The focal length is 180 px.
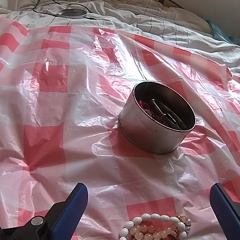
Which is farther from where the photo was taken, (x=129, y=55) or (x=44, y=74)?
(x=129, y=55)

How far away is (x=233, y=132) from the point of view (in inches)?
11.89

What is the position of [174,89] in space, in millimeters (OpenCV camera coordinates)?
(107, -62, 334)

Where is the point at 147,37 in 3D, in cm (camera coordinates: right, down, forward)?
(7.0, -23.1, 45.0)

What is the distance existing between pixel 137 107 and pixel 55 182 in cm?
12.3

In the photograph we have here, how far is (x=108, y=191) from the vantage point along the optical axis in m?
0.169

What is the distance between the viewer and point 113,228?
0.143m

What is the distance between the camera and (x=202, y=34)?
790mm

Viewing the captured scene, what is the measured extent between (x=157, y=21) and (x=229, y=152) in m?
0.643

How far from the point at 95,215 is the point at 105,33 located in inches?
16.16

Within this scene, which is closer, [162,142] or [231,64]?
[162,142]

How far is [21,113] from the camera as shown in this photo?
19.6cm

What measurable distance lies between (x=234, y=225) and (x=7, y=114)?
241 mm

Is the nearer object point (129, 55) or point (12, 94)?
point (12, 94)

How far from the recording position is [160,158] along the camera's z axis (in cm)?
21.8

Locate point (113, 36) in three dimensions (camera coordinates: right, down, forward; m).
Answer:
(-0.022, -0.213, 0.413)

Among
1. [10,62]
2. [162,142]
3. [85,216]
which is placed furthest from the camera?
[10,62]

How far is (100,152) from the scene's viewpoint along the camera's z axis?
0.631 feet

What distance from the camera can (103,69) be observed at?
0.311 metres

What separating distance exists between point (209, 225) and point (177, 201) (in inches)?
2.01

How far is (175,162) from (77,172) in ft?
0.429

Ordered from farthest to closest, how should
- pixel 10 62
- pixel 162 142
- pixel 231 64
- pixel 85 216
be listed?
pixel 231 64 > pixel 10 62 > pixel 162 142 > pixel 85 216

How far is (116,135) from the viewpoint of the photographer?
0.733 feet
